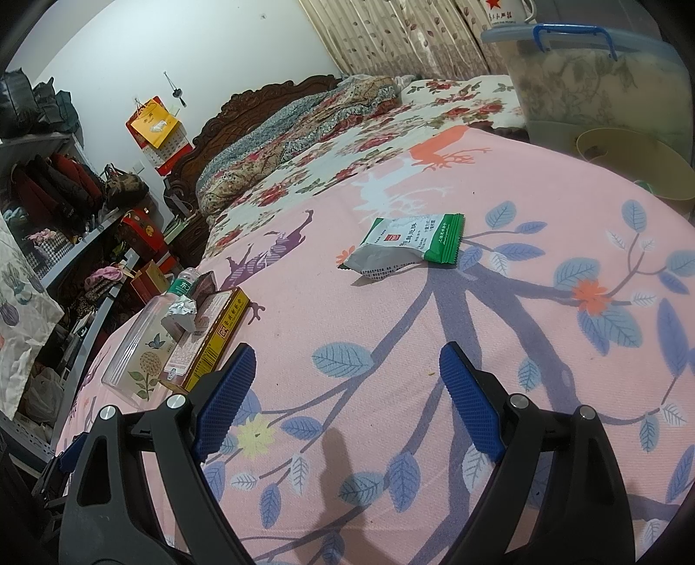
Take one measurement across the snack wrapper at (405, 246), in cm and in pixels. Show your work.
Real size ~ 8.3 cm
Edges: (354, 250), (460, 243)
Size in pixels = sqrt((460 - 354)**2 + (250 - 243)**2) = 106 px
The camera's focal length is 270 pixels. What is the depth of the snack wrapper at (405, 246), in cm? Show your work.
Distance = focal length * real size / size in pixels = 270 * 8.3 / 106 = 21.1 cm
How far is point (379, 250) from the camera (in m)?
0.198
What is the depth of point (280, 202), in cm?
77.4
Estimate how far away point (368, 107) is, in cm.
122.0
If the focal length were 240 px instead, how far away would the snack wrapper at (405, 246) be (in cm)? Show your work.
Distance = focal length * real size / size in pixels = 240 * 8.3 / 106 = 18.8 cm
